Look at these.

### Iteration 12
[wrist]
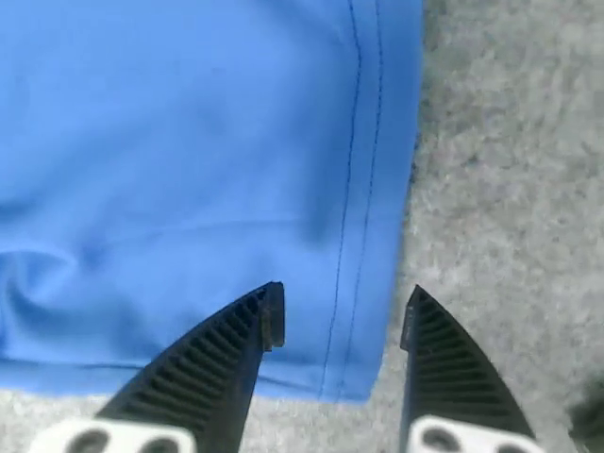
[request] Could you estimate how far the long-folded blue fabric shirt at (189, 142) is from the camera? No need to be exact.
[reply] Approx. 133 mm
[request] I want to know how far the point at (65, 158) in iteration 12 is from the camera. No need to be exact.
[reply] Approx. 136 mm
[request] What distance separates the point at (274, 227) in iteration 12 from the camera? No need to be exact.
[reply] Approx. 145 mm

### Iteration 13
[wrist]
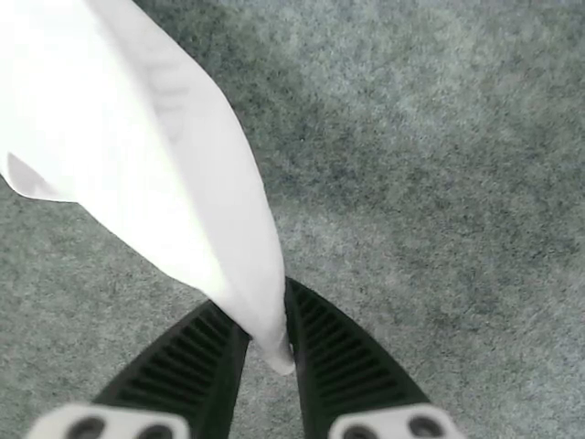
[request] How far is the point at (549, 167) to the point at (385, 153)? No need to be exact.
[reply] Approx. 74 mm
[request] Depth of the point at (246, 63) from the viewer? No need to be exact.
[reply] Approx. 164 mm
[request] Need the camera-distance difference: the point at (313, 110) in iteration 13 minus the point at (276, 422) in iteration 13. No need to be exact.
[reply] Approx. -51 mm
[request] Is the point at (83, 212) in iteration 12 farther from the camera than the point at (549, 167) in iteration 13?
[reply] Nope
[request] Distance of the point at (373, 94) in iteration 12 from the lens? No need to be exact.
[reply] Approx. 123 mm
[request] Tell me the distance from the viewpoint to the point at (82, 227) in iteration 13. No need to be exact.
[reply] Approx. 181 mm
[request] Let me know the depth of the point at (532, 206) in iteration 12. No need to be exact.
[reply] Approx. 137 mm
